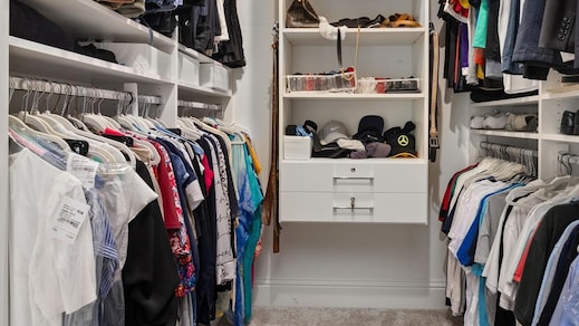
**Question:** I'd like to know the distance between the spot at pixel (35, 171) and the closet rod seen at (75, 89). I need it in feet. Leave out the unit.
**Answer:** 1.5

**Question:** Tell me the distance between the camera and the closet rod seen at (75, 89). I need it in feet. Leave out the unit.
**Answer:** 6.6

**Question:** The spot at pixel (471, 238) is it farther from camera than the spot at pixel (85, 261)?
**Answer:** Yes.

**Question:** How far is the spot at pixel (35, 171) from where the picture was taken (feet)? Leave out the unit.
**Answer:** 5.3

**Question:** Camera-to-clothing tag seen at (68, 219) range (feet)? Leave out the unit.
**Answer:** 5.3

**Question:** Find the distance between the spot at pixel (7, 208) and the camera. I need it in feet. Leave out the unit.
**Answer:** 5.3

